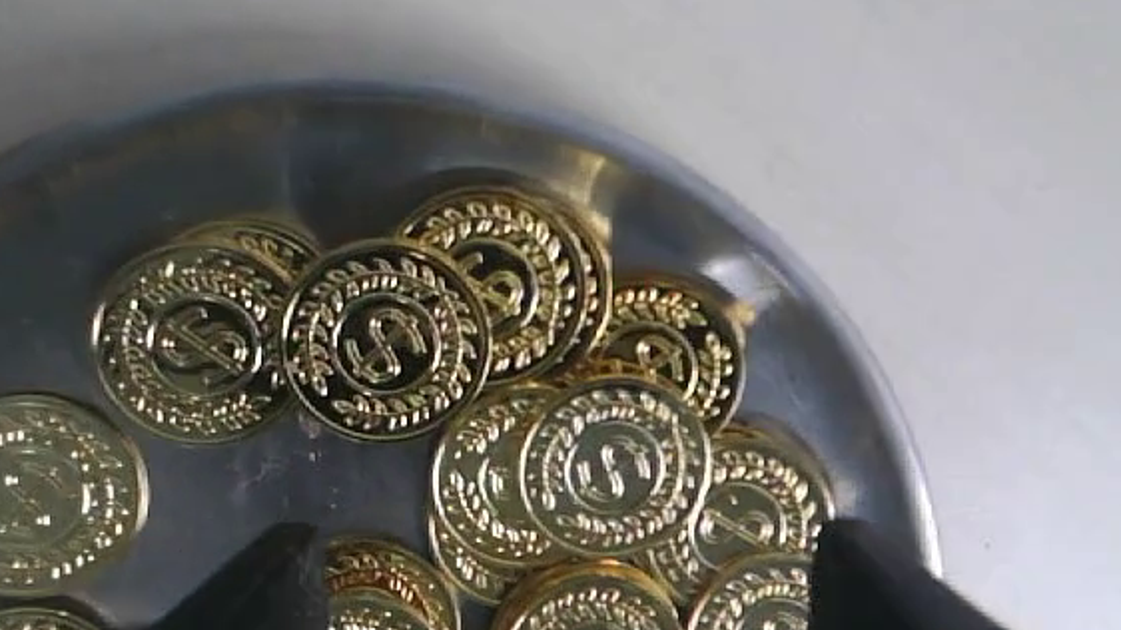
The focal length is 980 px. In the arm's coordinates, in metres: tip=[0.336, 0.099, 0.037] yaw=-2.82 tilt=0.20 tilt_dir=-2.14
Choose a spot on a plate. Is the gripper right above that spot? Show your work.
Plate: at (26, 240)
Where the gripper would land: (522, 460)
Offset right in the image ≈ -0.076 m
Offset up in the image ≈ 0.037 m
Image right, in the arm's axes = (cos(yaw), sin(yaw)) = (cos(-2.82), sin(-2.82)) = (-0.949, -0.316)
Image up, in the arm's axes = (-sin(yaw), cos(yaw)) = (0.316, -0.949)
Move = offset right × image right + offset up × image up = -0.076 × (-0.949, -0.316) + 0.037 × (0.316, -0.949) = (0.084, -0.011) m
Goal = tip + move = (0.336, 0.099) + (0.084, -0.011) = (0.420, 0.088) m
Distance to move = √(0.084² + (-0.011)²) = 0.085 m
Lined up (within 0.02 m)? 0.085 ≥ 0.02, so no
